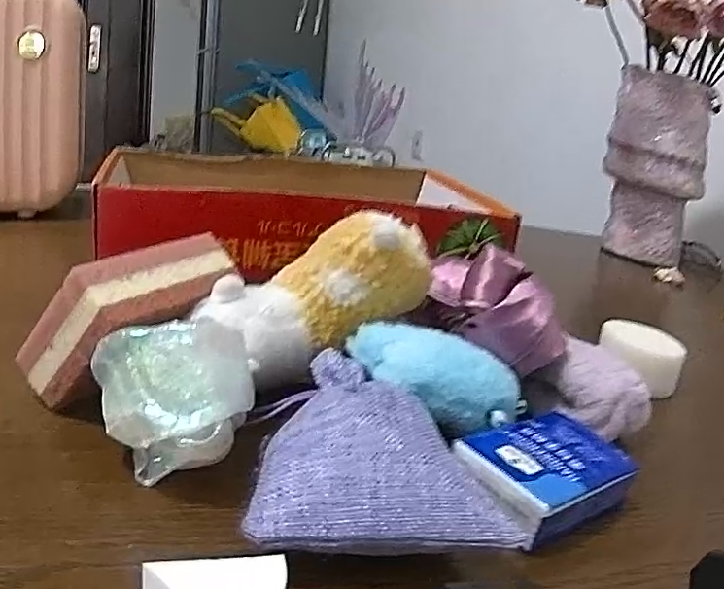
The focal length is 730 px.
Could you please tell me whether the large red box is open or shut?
The red box is open at the top.
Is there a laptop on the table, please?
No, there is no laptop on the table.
Depth check: is the point at (7, 527) in front of the point at (275, 153) from the camera's point of view? True or false?
True.
Which one is deeper in the image, the point at (566, 165) or the point at (392, 268)?
The point at (566, 165).
I'm trying to tell which is farther from the camera, the lilac knitted pouch at (364, 473) or the point at (478, 7).
The point at (478, 7).
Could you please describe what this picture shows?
A pile of soft and colourful items, including a purple drawstring pouch, plush objects, a sponge-like block and a small blue box, sits on a dark wooden table in front of a red box, with a pink suitcase and a vase of flowers behind.
